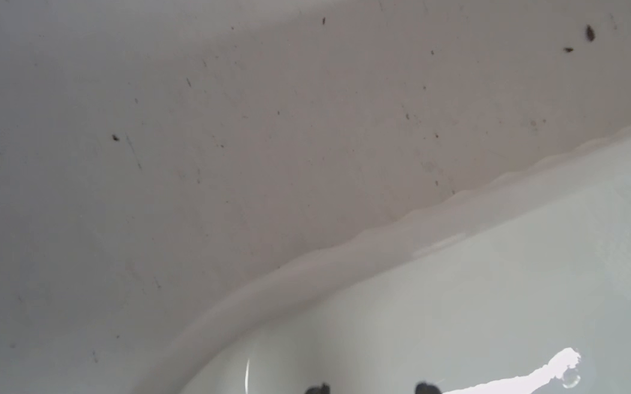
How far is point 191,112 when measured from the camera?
131 mm

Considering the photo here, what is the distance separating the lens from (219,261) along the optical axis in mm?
134

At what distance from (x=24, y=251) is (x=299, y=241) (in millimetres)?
83

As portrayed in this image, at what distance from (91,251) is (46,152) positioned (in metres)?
0.032

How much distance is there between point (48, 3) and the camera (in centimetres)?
12.8

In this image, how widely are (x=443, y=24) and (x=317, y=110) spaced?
52 millimetres

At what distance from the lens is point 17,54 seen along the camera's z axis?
0.423ft

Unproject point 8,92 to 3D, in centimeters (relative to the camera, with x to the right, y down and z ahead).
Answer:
(-9.2, -3.0, 13.0)

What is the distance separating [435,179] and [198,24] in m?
0.091

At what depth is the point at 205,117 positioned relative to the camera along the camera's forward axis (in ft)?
0.432

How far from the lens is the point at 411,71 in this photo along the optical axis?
0.133m

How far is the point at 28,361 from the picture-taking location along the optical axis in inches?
5.29

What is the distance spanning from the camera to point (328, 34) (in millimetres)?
131

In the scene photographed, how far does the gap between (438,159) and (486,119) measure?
0.072 ft

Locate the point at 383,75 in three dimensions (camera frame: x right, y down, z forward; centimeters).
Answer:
(2.4, -3.9, 13.3)

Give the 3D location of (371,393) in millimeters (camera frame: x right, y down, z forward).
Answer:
(19, 59, 133)

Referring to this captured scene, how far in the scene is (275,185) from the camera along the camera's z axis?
13.3cm

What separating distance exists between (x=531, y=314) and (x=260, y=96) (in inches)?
4.49
